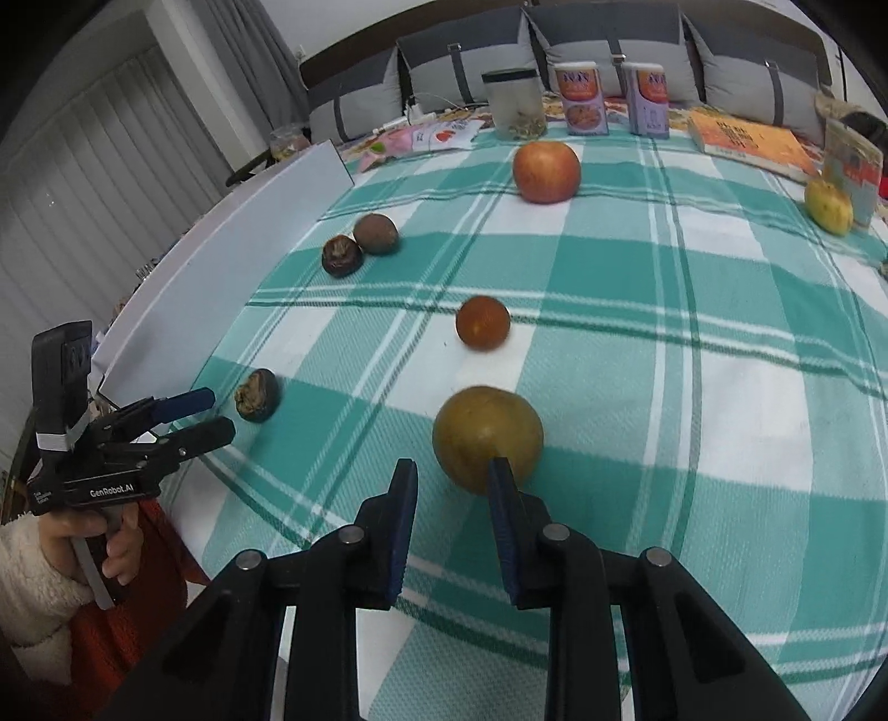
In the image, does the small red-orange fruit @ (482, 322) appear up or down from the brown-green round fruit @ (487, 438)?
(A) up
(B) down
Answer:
(A)
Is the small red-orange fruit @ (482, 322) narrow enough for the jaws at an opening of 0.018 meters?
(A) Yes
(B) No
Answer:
(B)
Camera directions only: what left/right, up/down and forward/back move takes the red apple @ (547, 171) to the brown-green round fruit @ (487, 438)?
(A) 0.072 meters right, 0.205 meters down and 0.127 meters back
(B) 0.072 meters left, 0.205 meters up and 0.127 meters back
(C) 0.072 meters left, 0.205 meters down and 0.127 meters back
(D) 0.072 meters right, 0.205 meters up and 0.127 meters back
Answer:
(C)
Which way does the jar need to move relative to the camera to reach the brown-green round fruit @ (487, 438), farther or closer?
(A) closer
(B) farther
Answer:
(A)
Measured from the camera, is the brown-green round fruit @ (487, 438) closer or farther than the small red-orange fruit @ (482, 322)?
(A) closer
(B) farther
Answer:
(A)
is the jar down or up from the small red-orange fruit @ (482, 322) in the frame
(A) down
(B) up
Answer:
(B)
